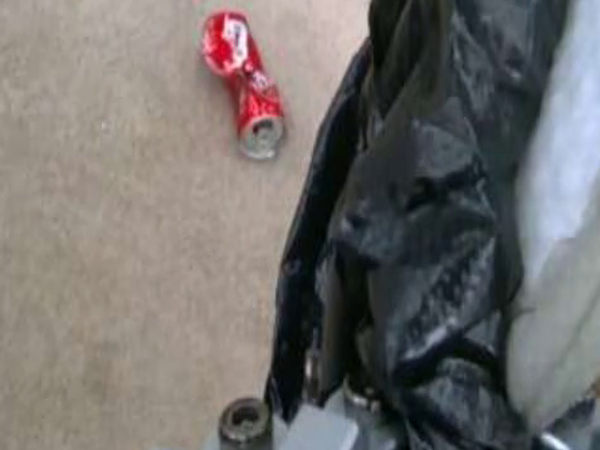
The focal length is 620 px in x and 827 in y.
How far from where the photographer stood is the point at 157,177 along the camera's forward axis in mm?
644

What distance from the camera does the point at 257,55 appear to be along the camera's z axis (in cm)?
72.9

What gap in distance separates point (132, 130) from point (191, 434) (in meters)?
0.255

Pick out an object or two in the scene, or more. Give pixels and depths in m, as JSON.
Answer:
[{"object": "crushed red can", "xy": [244, 83], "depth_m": 0.691}]

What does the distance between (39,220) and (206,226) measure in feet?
0.489

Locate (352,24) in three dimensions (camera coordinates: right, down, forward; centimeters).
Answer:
(7.7, -21.2, 87.1)

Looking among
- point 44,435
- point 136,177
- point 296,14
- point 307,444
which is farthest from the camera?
point 296,14

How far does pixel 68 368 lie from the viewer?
52.8 centimetres

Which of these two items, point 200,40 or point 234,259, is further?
point 200,40

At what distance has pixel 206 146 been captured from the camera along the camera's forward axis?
2.246 ft

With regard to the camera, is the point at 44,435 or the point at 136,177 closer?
the point at 44,435

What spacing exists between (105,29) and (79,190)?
0.564ft

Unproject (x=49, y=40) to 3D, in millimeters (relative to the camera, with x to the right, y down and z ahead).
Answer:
(-257, -144, 681)

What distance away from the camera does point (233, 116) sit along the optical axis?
28.20 inches

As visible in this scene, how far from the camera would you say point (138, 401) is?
533mm

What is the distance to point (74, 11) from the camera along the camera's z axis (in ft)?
2.329

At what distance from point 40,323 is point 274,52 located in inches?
15.15

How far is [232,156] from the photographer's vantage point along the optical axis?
2.262ft
